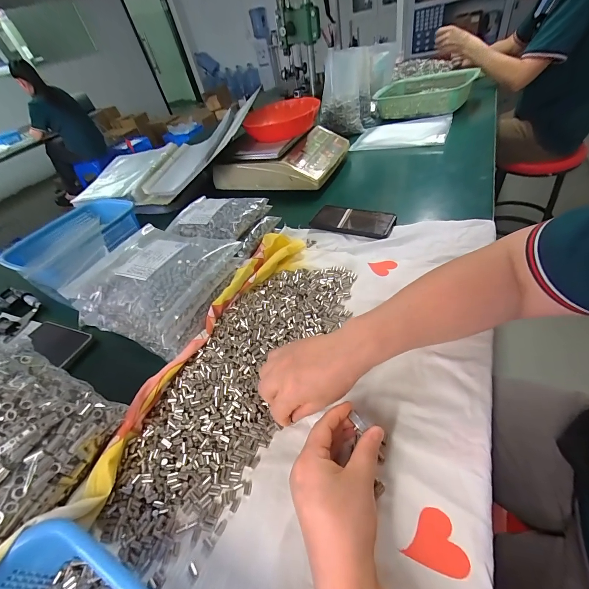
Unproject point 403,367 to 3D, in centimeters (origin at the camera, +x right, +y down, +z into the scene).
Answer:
(13.3, 8.9, 35.5)

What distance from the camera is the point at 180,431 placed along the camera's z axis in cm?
33.4

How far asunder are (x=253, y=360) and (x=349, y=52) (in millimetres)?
1022

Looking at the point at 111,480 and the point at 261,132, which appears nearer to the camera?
the point at 111,480

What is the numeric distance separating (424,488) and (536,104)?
4.220 feet

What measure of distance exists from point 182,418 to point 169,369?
0.067 meters

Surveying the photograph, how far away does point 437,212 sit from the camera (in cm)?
57.1

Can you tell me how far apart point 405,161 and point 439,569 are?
0.835 m

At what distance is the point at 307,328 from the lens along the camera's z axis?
41.7cm

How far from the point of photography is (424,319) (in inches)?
11.63

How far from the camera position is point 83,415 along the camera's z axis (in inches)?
11.45

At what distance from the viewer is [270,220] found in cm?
58.5

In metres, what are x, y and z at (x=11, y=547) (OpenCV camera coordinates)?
(-0.232, 0.207, 0.237)

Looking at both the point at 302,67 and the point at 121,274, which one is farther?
the point at 302,67

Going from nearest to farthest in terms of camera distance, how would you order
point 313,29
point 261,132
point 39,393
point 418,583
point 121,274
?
point 418,583 < point 39,393 < point 121,274 < point 261,132 < point 313,29

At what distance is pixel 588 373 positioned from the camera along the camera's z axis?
426 millimetres

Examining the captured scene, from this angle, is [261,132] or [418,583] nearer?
[418,583]

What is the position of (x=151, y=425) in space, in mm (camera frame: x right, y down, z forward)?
(-170, 156, 345)

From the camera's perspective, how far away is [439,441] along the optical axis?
289mm

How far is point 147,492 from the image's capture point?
301 mm

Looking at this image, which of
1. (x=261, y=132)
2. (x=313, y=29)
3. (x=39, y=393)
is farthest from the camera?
(x=313, y=29)

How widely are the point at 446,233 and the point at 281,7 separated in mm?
1235

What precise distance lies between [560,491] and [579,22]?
117.1cm
